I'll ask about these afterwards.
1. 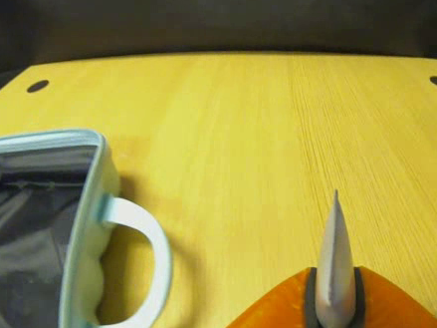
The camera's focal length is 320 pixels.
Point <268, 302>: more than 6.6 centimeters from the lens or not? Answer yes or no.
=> yes
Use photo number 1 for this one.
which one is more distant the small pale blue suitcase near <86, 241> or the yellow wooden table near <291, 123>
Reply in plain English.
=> The yellow wooden table is further.
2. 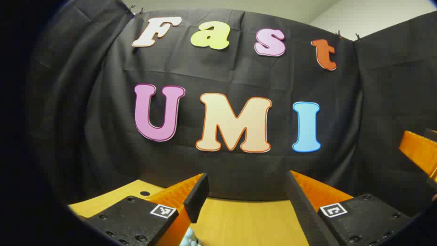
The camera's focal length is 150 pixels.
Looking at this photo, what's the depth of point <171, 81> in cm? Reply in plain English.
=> I'd estimate 67.8 centimeters.
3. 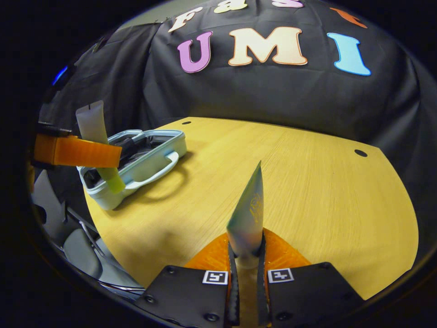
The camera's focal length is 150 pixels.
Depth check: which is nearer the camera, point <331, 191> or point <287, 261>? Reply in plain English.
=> Point <287, 261>, by the look of it.
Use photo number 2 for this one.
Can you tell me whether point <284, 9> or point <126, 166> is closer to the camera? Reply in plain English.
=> Point <126, 166> is closer.
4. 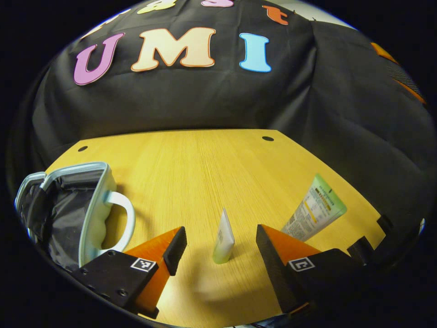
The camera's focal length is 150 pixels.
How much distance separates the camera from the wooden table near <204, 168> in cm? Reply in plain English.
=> Roughly 35.9 centimeters.
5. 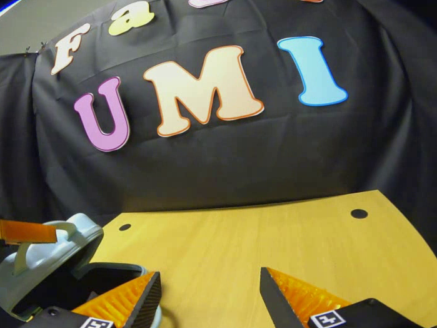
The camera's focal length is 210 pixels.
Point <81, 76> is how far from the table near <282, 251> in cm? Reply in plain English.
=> Roughly 107.9 centimeters.
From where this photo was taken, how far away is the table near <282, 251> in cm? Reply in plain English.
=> Maybe 43.8 centimeters.
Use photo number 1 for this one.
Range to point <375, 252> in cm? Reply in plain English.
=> Close to 23.8 centimeters.
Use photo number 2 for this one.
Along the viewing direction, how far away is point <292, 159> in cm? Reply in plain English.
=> Somewhere near 63.7 centimeters.
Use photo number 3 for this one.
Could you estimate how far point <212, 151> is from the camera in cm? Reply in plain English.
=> 46.3 centimeters, roughly.
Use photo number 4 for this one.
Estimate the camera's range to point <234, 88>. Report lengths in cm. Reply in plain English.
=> About 54.4 centimeters from the camera.
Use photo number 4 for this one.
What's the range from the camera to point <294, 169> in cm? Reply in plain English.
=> Roughly 38.3 centimeters from the viewpoint.
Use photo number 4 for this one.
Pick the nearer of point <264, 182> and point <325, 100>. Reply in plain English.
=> Going with point <264, 182>.
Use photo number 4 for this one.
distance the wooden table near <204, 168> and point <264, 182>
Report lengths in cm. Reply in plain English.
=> 14.9 centimeters or so.
